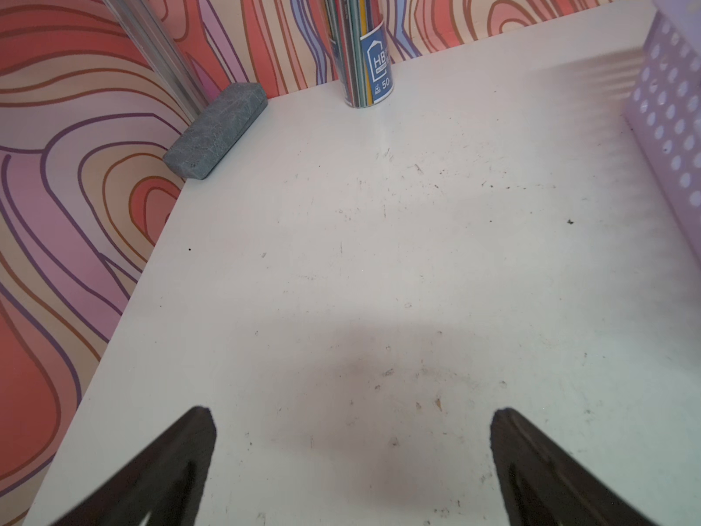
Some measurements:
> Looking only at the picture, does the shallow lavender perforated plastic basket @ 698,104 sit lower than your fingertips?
No.
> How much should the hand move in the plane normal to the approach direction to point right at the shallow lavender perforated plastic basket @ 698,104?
Right 202mm and up 86mm.
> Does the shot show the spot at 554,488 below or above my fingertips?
Below.
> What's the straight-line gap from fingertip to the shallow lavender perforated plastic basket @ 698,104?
Roughly 254mm.
